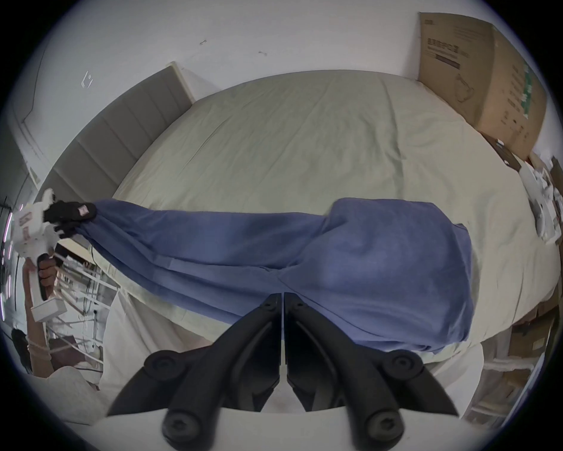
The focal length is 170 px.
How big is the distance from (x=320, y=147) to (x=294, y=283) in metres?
0.253

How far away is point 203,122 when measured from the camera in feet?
1.740

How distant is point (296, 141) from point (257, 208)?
172 millimetres

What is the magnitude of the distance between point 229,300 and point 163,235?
0.500ft

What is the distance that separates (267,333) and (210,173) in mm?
338

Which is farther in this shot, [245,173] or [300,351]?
[245,173]

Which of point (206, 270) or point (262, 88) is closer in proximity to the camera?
point (206, 270)

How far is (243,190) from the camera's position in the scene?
27.8 centimetres

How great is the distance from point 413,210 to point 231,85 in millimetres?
1216

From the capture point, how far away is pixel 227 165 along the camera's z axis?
328mm

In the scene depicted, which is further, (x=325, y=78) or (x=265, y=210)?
(x=325, y=78)

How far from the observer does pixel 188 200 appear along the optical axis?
0.303 metres

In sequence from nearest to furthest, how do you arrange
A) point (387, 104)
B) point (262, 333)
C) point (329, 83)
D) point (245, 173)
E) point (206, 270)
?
point (262, 333), point (206, 270), point (245, 173), point (387, 104), point (329, 83)

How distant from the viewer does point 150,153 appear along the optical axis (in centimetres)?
56.5

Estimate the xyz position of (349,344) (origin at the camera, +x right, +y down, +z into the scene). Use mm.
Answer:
(28, 48, 54)

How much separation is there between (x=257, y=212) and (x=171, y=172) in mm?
326

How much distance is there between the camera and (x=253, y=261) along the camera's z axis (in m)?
0.182

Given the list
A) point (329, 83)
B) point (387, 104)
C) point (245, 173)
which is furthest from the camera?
point (329, 83)

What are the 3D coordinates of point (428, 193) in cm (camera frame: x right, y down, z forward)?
(23.3, -5.1, 19.8)

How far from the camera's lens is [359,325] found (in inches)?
5.21

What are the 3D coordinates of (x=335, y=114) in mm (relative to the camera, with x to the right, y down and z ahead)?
(133, -273, 348)

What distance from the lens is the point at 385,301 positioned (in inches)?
5.12

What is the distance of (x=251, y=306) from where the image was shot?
0.528ft
